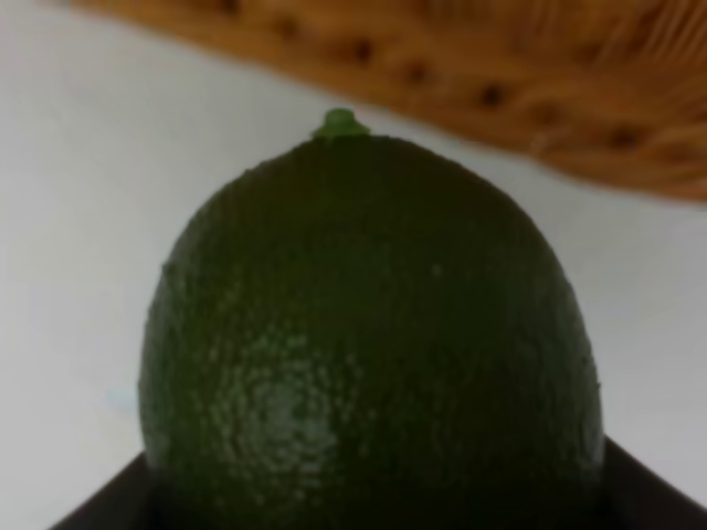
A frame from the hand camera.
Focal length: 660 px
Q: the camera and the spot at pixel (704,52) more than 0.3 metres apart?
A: no
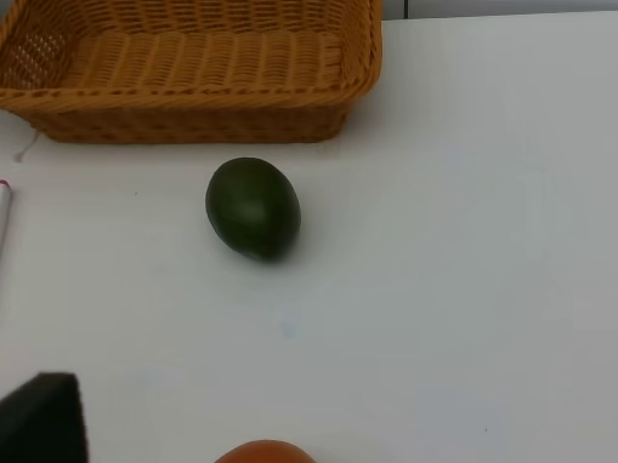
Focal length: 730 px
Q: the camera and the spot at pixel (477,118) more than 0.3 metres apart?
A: yes
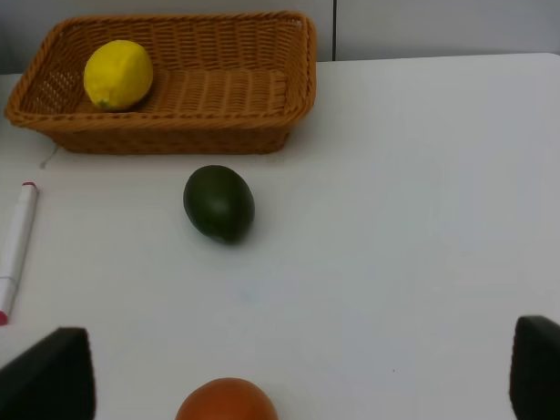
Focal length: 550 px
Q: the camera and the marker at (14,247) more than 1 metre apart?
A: no
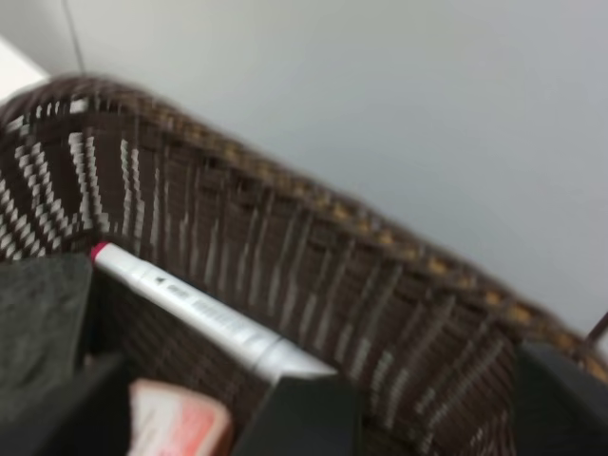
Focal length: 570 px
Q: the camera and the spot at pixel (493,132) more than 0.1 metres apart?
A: yes
